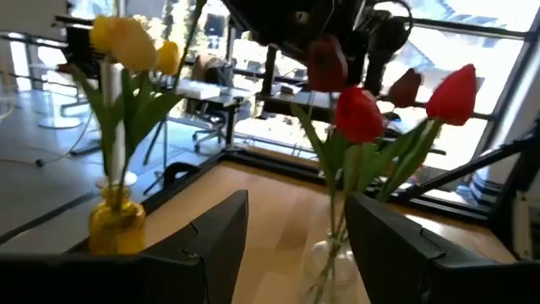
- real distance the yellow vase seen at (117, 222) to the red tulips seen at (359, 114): 31.6cm
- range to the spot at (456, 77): 20.5cm
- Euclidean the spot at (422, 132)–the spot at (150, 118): 29.9cm
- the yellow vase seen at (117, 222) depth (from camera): 33.9cm
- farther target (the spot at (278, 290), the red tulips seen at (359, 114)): the spot at (278, 290)
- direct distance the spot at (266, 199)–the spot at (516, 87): 351.0cm
